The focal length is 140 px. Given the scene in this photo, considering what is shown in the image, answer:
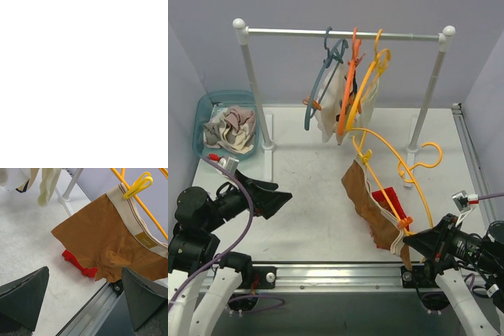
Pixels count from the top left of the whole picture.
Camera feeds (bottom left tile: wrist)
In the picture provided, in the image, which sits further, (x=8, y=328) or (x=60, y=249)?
(x=60, y=249)

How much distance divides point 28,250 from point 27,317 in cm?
41.1

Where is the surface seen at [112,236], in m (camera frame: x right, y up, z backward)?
(0.068, 0.037, -0.322)

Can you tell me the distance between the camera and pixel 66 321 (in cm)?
42.6

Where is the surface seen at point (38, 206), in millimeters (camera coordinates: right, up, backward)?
(-199, 200, -606)

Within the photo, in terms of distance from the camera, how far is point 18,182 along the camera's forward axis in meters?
0.355

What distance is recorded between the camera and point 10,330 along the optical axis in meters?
0.081

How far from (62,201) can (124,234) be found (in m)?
0.483

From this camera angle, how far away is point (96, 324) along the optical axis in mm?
476

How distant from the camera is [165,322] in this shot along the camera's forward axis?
0.062 metres

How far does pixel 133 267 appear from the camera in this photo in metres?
0.361

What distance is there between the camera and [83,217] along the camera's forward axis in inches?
11.95

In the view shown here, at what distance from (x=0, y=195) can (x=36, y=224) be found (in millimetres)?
164

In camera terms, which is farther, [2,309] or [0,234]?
[0,234]

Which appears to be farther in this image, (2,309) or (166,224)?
(166,224)

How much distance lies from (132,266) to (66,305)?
9.74 inches

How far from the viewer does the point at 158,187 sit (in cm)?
69.7
